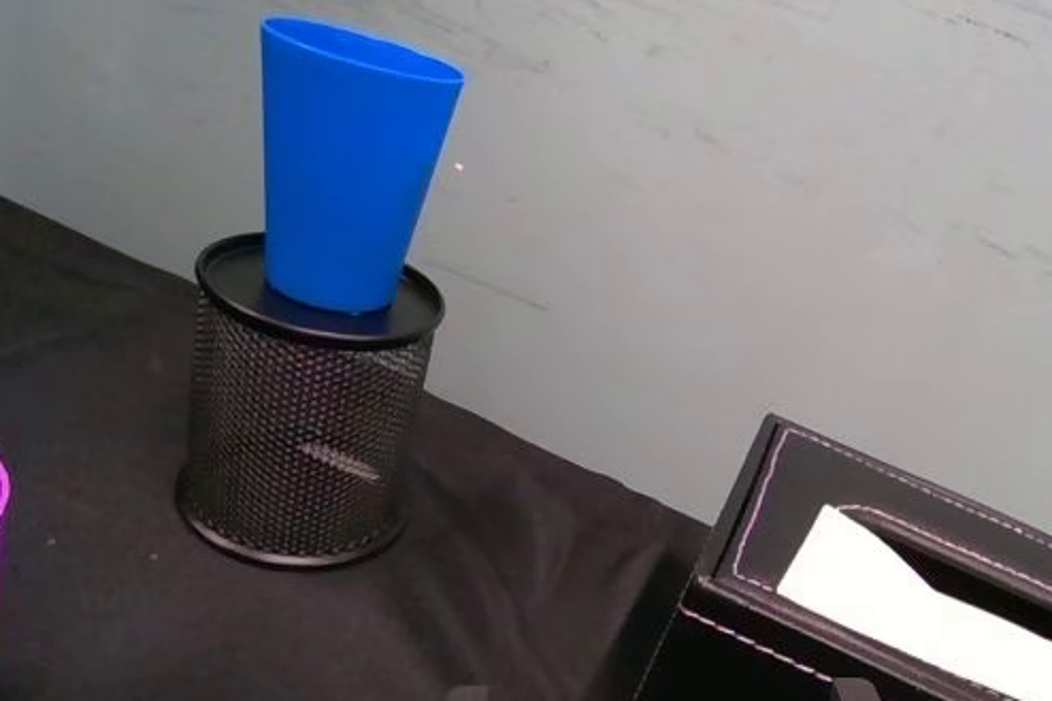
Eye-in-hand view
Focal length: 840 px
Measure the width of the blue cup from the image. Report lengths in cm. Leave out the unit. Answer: 5.1
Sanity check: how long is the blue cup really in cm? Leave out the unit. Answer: 9.5
